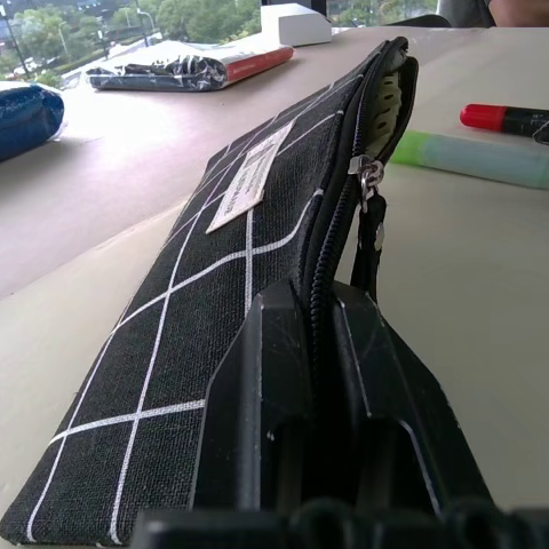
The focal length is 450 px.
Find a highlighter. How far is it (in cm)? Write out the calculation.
Position in the image: (477, 159)
Opposite edges: (473, 175), (479, 142)
Apparent size = √((479 - 473)² + (175 - 142)²) = 34 px
Actual size ≈ 1.9 cm
Distance = focal length · actual size / apparent size = 450 · 1.9 / 34 = 25.1 cm
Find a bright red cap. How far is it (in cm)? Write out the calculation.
Position in the image: (487, 117)
Opposite edges: (460, 114), (502, 119)
Apparent size = √((502 - 460)² + (119 - 114)²) = 42 px
Actual size ≈ 2.8 cm
Distance = focal length · actual size / apparent size = 450 · 2.8 / 42 = 30.0 cm
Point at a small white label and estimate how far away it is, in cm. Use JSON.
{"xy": [245, 191], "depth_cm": 15.4}
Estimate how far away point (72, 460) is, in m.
0.119
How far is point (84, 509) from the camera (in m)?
0.104
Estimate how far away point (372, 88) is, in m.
0.136
